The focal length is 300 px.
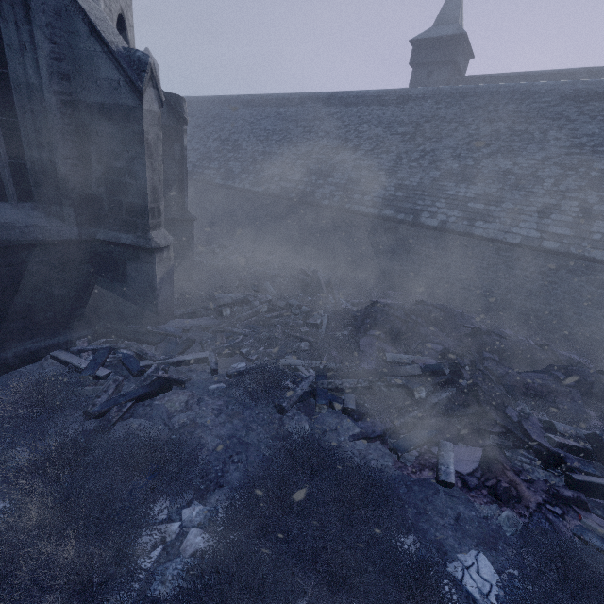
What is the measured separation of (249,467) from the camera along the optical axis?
4.29 metres

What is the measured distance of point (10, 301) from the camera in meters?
5.18

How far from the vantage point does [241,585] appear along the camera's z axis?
9.38 feet

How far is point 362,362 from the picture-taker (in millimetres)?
6715

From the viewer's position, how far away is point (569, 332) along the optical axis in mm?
9750

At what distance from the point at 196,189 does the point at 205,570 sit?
20.0m

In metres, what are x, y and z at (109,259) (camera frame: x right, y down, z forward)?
(-3.85, -0.86, 6.05)

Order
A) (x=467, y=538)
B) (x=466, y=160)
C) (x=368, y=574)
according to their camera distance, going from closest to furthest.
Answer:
(x=368, y=574), (x=467, y=538), (x=466, y=160)

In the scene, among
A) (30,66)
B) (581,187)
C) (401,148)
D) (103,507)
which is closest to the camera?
(103,507)

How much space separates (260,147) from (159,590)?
1998 cm

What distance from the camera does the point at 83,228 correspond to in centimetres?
586

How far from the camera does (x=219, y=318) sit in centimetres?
772

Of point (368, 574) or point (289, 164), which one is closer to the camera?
point (368, 574)

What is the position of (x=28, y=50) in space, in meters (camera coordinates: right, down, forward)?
(-4.15, -3.82, 4.58)

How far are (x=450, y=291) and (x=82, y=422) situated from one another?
11680 millimetres

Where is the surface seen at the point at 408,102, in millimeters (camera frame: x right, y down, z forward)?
(5702, -10720, 16219)

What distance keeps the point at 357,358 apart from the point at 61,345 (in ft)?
20.1

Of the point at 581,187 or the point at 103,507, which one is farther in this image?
the point at 581,187

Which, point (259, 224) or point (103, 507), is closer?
point (103, 507)

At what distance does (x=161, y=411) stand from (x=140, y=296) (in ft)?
8.35

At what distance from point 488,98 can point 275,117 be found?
12.5m

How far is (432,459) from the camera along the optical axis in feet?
15.8

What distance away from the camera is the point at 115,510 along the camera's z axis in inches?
128
